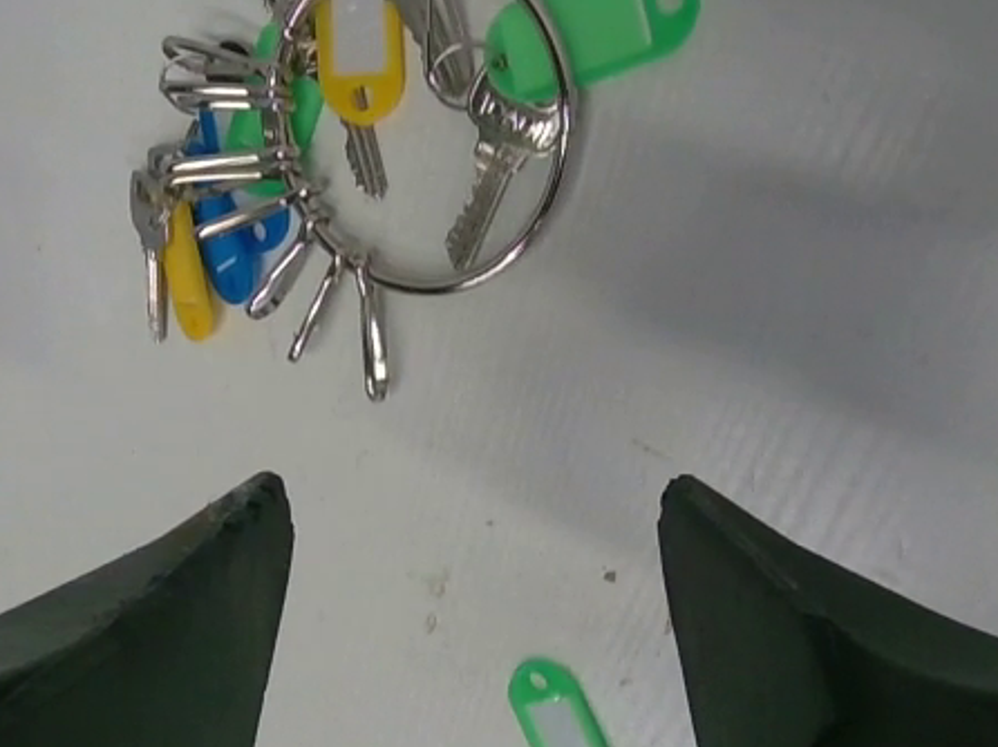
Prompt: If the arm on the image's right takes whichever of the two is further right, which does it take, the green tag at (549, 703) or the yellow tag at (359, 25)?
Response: The green tag.

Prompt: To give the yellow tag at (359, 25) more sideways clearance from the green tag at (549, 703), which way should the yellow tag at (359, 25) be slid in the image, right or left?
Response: Left.

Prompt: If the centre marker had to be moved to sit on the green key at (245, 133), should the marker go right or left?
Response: Left.

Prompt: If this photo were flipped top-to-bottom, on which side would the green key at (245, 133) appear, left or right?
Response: Left.

